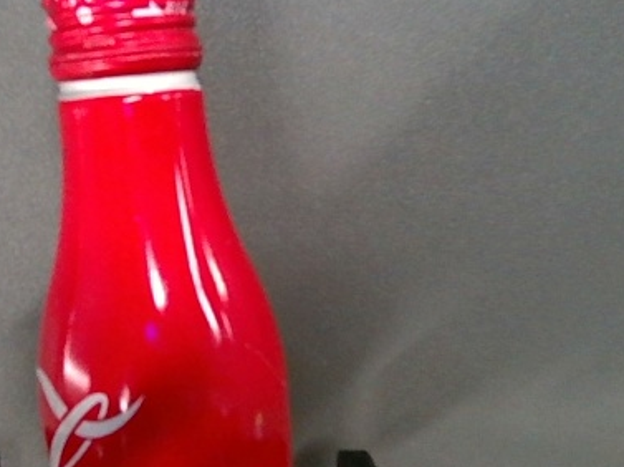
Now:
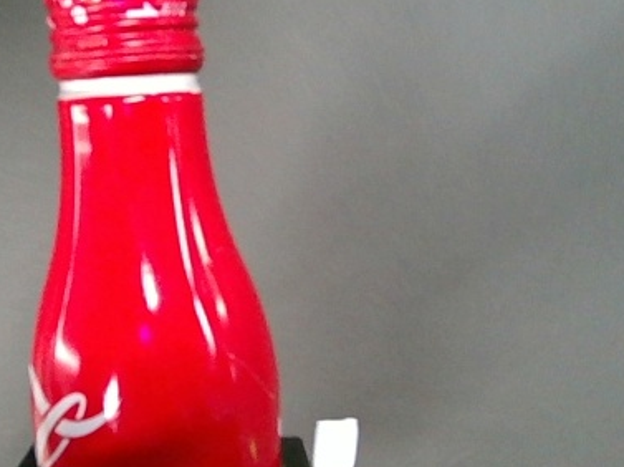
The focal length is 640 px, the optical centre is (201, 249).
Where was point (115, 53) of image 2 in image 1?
moved
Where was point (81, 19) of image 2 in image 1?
moved
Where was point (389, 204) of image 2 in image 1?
out of view
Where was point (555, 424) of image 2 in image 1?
[551, 339]
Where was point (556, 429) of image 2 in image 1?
[555, 348]
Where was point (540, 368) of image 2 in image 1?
[517, 243]
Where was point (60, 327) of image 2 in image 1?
moved
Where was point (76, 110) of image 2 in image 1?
moved
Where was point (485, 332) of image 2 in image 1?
[413, 187]
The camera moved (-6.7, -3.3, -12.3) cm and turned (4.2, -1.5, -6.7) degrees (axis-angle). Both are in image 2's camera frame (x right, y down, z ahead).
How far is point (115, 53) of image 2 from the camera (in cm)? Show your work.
Match in image 1: it moved, so can't triangulate
Depth by eye ≈ 10.3 cm
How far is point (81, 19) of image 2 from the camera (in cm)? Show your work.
Match in image 1: it moved, so can't triangulate
Depth by eye ≈ 10.3 cm
